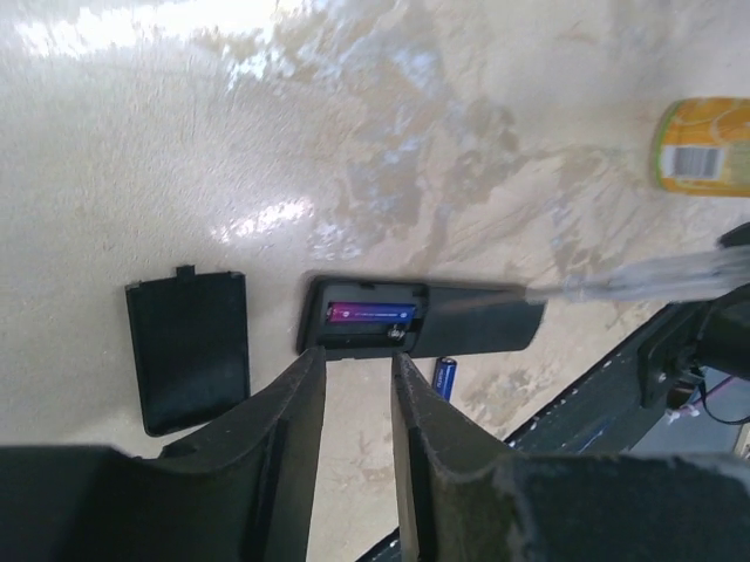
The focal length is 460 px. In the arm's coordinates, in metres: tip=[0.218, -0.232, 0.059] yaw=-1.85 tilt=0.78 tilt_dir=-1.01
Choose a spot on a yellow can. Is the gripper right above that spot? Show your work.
Yellow can: pixel (701, 144)
Where the gripper would land: (294, 315)
Offset right in the image ≈ 0.270 m
Offset up in the image ≈ 0.072 m
Image right, in the arm's axes = (cos(yaw), sin(yaw)) = (cos(-1.85), sin(-1.85)) = (-0.276, -0.961)
Image up, in the arm's axes = (-sin(yaw), cos(yaw)) = (0.961, -0.276)
Move = offset right × image right + offset up × image up = 0.270 × (-0.276, -0.961) + 0.072 × (0.961, -0.276) = (-0.005, -0.279) m
Goal = tip + move = (0.218, -0.232) + (-0.005, -0.279) = (0.213, -0.511) m
Length of the move = √((-0.005)² + (-0.279)²) = 0.279 m
Lined up (within 0.02 m)? 0.279 ≥ 0.02, so no
